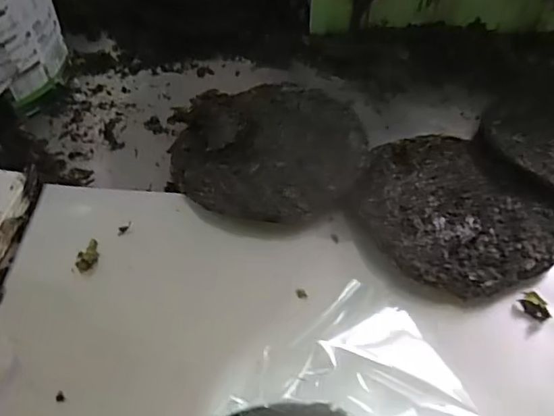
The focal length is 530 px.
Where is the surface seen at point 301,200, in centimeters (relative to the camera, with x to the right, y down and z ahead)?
(2.4, -0.7, 50.8)

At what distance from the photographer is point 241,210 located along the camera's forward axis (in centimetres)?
50.7

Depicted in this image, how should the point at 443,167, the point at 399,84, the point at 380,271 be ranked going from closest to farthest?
the point at 380,271, the point at 443,167, the point at 399,84

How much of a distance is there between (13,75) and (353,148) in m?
0.369

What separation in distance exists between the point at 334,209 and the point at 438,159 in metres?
0.144

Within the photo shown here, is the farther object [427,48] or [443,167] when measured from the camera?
[427,48]

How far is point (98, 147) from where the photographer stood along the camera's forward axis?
0.595 meters

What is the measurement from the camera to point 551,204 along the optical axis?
20.49 inches

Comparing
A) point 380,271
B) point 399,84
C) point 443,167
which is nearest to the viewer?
point 380,271

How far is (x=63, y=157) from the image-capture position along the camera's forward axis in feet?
1.910

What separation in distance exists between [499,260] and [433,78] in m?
0.283

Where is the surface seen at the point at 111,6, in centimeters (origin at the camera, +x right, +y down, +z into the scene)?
(-22.8, -27.7, 73.5)

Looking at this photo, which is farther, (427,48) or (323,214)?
(427,48)

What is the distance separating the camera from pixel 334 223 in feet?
1.644

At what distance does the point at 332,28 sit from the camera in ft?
2.334

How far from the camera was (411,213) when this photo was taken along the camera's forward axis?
51.1 cm

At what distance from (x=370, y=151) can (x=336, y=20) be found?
9.23 inches

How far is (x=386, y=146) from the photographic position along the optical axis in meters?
0.570

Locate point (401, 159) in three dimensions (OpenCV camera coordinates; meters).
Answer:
(0.132, -0.052, 0.566)

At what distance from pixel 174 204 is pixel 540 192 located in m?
0.363

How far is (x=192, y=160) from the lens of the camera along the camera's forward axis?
0.551 meters

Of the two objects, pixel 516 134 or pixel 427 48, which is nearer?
pixel 516 134

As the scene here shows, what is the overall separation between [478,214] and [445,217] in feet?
0.114
